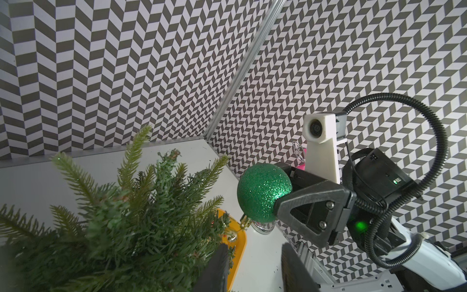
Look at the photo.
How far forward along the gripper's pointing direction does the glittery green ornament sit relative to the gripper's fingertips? 6.1 cm.
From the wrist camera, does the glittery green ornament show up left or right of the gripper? Right.
